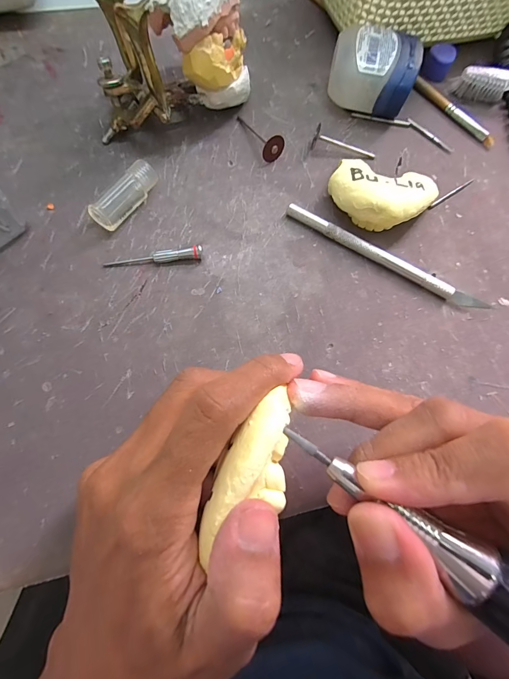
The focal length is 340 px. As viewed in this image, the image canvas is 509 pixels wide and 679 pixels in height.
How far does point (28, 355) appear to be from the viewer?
193mm

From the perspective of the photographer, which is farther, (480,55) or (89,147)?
(480,55)

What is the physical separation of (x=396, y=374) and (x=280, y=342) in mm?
70

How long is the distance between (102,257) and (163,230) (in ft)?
0.136

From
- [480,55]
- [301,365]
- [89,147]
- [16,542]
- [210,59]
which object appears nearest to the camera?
[301,365]

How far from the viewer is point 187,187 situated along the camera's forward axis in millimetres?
231

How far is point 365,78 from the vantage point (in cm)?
23.3

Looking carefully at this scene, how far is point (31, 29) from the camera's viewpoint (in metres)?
0.271

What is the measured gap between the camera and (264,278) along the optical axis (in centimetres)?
21.4

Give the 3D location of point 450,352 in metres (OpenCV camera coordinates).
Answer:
(0.118, 0.008, 0.206)

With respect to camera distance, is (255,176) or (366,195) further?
(255,176)

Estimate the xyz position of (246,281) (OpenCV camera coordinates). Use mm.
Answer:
(-5, -36, 213)

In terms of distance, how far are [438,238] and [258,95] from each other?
6.69 inches

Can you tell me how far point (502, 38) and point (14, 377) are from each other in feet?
1.400

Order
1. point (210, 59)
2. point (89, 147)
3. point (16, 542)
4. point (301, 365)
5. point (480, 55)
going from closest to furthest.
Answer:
point (301, 365) < point (16, 542) < point (210, 59) < point (89, 147) < point (480, 55)

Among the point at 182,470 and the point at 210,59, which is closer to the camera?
the point at 182,470

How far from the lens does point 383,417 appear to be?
0.423 feet

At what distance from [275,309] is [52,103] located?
0.730ft

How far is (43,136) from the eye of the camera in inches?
9.40

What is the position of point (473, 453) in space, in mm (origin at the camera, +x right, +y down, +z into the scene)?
(62, 32, 97)

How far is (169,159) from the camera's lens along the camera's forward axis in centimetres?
23.7

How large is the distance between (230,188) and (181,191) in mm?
33

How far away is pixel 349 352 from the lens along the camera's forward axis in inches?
7.99
